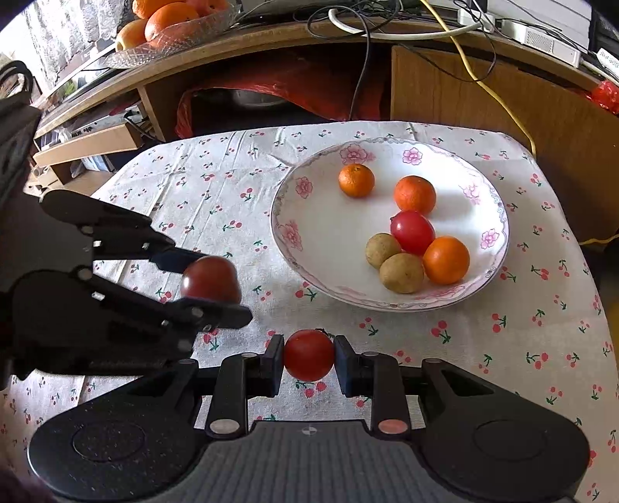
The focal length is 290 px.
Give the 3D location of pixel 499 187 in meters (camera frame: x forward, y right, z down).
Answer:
(0.237, 0.189, -0.086)

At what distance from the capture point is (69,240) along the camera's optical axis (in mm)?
112

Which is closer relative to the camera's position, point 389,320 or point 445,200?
point 389,320

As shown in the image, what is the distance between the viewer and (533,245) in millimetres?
195

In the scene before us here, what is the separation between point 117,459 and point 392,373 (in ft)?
0.260

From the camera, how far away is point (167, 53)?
0.292m

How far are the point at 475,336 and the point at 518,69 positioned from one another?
32.3 centimetres

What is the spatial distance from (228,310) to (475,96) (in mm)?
355

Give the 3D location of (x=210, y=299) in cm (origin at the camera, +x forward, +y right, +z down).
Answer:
(16.7, -6.2, 1.6)

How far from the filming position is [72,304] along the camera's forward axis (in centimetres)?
8.9

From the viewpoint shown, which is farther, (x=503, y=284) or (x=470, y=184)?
(x=470, y=184)

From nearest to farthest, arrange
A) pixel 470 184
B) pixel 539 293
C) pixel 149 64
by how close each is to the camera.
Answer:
pixel 539 293 < pixel 470 184 < pixel 149 64

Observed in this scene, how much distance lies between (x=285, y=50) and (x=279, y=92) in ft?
0.444

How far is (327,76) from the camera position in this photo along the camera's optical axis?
0.387 metres

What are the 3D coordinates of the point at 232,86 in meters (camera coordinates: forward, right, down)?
(0.379, -0.129, -0.300)

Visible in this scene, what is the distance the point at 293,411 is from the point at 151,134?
519 millimetres

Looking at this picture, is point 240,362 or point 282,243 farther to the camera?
point 282,243

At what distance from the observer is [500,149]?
25.9 cm

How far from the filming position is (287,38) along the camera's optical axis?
0.854 ft

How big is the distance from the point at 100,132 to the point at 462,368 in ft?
2.152

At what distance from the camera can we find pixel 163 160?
34.9 cm

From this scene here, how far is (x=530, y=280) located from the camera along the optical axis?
17.8cm

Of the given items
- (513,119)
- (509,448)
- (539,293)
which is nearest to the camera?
(509,448)
